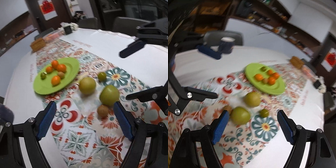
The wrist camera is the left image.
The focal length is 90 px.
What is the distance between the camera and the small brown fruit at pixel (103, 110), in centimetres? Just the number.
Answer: 18.4
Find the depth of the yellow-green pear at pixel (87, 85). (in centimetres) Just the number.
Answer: 22.6
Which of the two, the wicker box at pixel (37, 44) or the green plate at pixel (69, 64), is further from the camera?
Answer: wicker box
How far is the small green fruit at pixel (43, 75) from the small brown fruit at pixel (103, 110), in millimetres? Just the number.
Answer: 299
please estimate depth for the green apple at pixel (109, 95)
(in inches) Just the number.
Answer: 7.4
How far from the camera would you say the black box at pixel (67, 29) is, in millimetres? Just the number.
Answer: 874
